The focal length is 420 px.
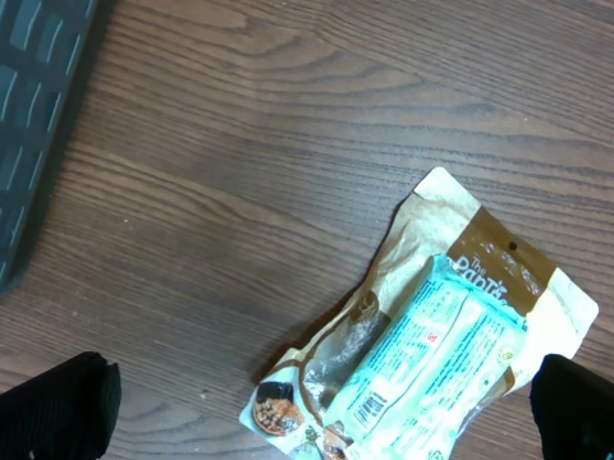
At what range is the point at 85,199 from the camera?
297 mm

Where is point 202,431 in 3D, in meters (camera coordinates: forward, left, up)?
(0.308, 0.078, -0.150)

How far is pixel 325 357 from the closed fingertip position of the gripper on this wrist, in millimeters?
188

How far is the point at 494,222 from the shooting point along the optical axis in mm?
293

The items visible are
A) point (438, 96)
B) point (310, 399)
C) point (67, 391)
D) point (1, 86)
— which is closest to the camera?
point (67, 391)

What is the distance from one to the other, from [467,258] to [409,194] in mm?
60

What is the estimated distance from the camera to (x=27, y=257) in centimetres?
29.2

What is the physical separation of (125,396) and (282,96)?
0.811 ft

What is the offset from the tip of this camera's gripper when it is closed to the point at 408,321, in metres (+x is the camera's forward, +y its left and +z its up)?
(0.161, -0.063, -0.023)

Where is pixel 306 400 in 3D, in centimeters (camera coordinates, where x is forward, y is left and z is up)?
(27.4, 0.0, -11.3)

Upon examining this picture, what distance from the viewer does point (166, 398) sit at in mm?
307

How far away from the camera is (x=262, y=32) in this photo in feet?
0.954

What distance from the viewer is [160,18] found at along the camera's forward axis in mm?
290

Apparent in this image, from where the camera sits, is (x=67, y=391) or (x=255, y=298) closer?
(x=67, y=391)

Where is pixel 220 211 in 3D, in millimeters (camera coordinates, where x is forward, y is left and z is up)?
(298, 62, 13)

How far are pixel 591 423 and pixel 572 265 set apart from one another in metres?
0.271

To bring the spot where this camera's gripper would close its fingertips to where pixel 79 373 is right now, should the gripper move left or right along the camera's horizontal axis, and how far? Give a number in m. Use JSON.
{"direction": "left", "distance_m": 0.046}

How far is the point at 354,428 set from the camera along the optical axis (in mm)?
259

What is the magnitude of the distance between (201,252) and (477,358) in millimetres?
196

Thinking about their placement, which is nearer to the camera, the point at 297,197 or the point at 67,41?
the point at 67,41

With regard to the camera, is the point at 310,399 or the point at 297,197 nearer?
the point at 310,399

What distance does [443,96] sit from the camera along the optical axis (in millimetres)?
294

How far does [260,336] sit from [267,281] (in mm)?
41

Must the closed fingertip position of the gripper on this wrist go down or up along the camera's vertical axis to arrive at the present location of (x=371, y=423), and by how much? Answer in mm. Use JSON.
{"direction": "down", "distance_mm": 86}

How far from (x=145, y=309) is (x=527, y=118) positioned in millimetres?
309

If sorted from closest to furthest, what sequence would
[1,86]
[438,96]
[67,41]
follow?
[1,86] → [67,41] → [438,96]

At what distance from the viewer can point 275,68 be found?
0.292 metres
